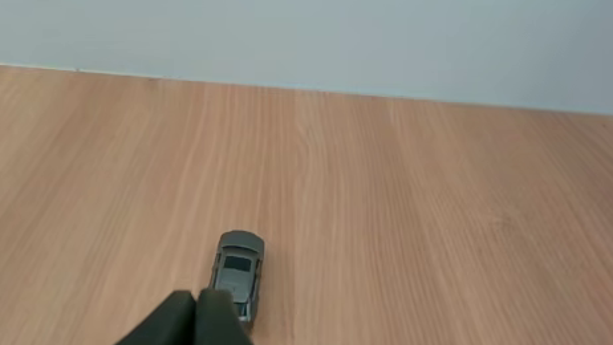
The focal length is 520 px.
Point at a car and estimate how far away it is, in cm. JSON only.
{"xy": [238, 262], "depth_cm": 26.7}
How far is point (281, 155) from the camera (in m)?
0.384
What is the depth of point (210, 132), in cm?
40.5
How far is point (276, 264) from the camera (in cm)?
29.8
